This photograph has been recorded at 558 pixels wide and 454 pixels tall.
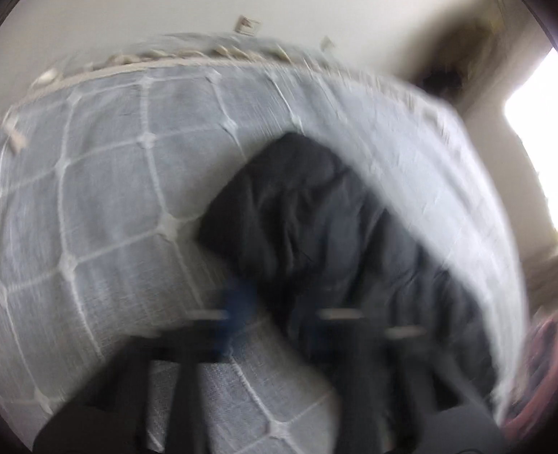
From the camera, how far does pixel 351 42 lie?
0.937 meters

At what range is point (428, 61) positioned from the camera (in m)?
1.212

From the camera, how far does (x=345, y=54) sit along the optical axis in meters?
1.030

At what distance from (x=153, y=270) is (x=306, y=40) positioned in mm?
1288

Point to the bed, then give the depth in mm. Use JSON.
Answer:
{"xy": [99, 207], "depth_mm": 90}

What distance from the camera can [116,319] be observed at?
7.6 centimetres

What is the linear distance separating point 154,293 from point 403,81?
2.181 metres

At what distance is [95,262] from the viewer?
8.2cm

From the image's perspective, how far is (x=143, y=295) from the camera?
8.7cm

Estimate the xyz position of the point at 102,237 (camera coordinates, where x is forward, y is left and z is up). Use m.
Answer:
(0.087, 0.090, -0.006)

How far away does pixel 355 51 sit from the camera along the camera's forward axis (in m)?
1.020

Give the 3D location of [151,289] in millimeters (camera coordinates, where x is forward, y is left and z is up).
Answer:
(90, 60, -30)

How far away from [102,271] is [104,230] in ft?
0.068

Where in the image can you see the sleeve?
[298,215]

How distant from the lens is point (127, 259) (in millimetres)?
90

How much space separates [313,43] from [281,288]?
1.309m
